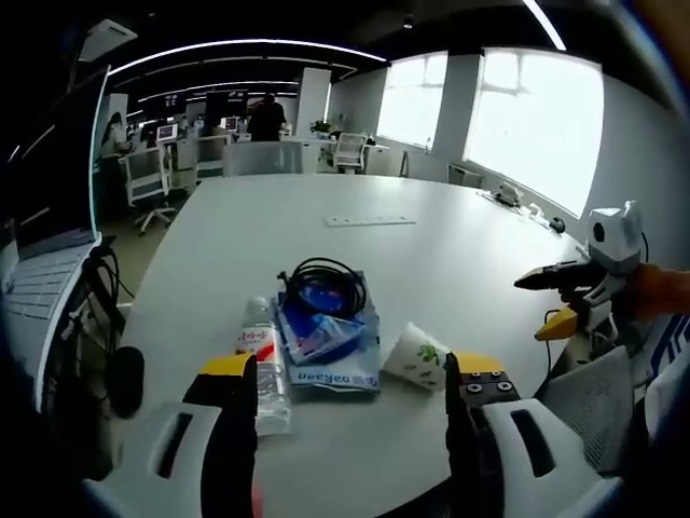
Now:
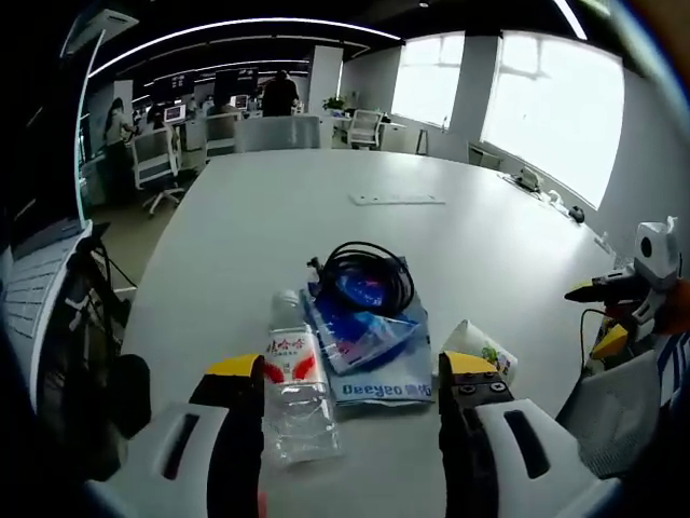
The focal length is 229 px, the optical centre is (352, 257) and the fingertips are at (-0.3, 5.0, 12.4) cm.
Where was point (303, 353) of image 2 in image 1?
[265, 342]
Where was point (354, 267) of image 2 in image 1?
[317, 279]
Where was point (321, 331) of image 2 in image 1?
[285, 330]
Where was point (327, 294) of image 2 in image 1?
[291, 301]
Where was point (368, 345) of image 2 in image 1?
[319, 340]
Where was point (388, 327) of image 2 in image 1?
[337, 326]
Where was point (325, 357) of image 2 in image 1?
[286, 350]
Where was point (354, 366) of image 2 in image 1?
[309, 358]
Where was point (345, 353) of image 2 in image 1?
[301, 346]
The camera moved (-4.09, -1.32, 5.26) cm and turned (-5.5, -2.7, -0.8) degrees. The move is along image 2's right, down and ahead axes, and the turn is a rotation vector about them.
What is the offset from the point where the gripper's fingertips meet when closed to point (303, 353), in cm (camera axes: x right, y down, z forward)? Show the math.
Match in image 1: (265, 342)
Lens distortion: small
Without the rotation = (265, 342) rotated by (5.5, 2.7, 0.8) degrees = (279, 316)
Parallax in y = 316 - 353 = -37 px
Pixels from centre = 316 - 257 = 59 px
Depth = (focal length * move down - pixels from centre * move ahead) / parallax = (229 * (-1.32) - 59 * 5.26) / (-37) = (-302.28 - 310.34) / (-37) = -612.62 / (-37) = 16.6 cm
Right of the camera ~ -3.8 cm
Down from the camera ~ 7.5 cm
Offset = (right, down, depth) - fingertips = (-3.8, 7.5, 16.6) - (-0.3, 5.0, 12.4) = (-3.5, 2.5, 4.2) cm
Would closing now pinch that exact spot? no
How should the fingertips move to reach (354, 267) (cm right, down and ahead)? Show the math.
Match in image 1: (317, 279)
Lens distortion: small
Without the rotation = (317, 279) rotated by (5.5, 2.7, 0.8) degrees = (328, 256)
Parallax in x = 328 - 354 = -26 px
Pixels from centre = 328 - 352 = -24 px
Depth = (focal length * move right - pixels from centre * move ahead) / parallax = (229 * (-4.09) - (-24) * 5.26) / (-26) = (-936.61 - (-126.24)) / (-26) = -810.37 / (-26) = 31.2 cm
Right of the camera = (x - centre x) * depth / focal length = (354 - 352) * 31.2 / 229 = 0.3 cm
Down from the camera = (y - centre y) * depth / focal length = (267 - 257) * 31.2 / 229 = 1.4 cm
Offset = (right, down, depth) - fingertips = (0.3, 1.4, 31.2) - (-0.3, 5.0, 12.4) = (0.6, -3.6, 18.8) cm
Would closing now pinch that exact spot? no
